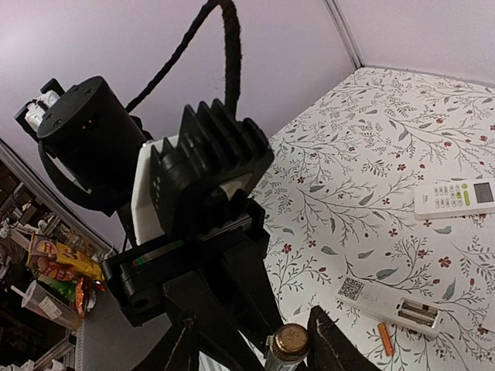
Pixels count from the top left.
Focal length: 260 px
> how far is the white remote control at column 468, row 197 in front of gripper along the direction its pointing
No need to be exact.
About 186 millimeters
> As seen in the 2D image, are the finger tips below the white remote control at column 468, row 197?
Yes
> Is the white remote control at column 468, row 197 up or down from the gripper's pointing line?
Down
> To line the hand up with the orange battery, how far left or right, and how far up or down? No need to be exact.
Right 158 millimeters / down 176 millimeters
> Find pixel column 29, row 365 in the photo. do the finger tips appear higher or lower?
Higher
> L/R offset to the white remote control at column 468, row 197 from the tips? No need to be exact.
Right 312 millimeters
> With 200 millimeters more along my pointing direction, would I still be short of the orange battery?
No
